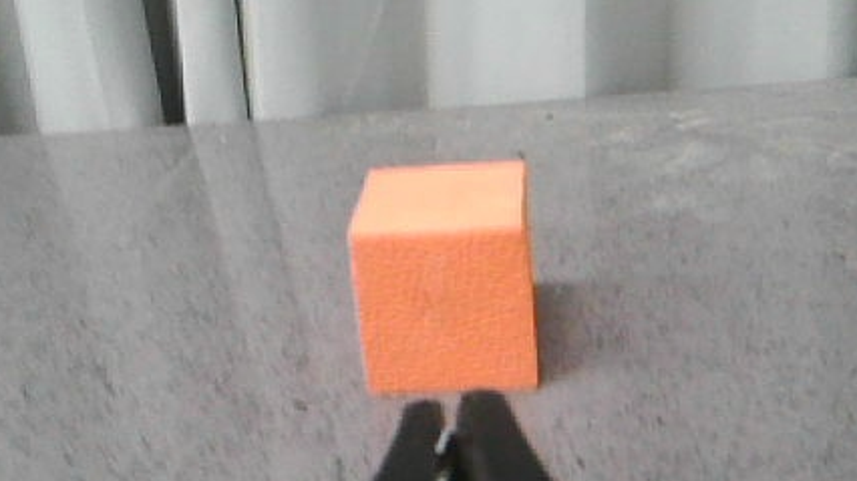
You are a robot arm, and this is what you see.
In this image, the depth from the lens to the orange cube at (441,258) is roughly 320mm.
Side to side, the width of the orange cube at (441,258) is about 57mm.
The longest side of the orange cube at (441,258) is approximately 82mm.
